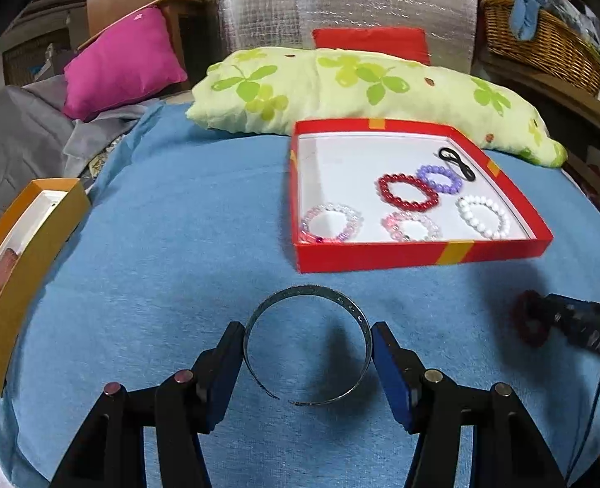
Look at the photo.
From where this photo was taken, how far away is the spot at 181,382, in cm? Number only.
6.7
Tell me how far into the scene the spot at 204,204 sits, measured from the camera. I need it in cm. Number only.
27.2
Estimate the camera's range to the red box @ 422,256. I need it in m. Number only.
0.179
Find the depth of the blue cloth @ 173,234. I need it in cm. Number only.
23.9
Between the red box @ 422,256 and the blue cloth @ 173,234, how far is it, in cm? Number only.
23.3
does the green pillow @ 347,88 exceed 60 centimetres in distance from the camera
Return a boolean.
False
